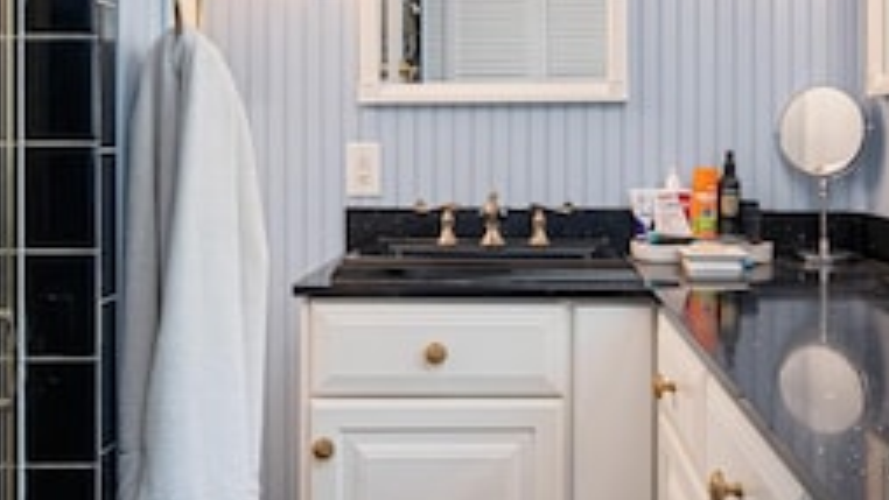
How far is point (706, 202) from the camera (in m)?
2.479
